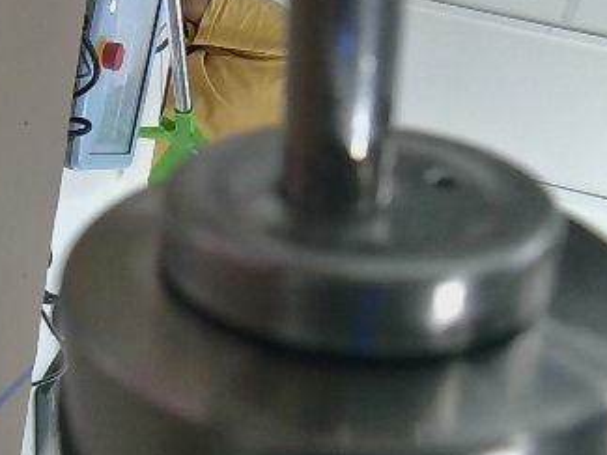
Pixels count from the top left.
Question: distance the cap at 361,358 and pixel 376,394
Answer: 7 mm

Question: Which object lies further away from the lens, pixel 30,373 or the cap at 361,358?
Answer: pixel 30,373

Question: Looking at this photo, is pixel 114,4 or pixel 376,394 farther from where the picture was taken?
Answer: pixel 114,4

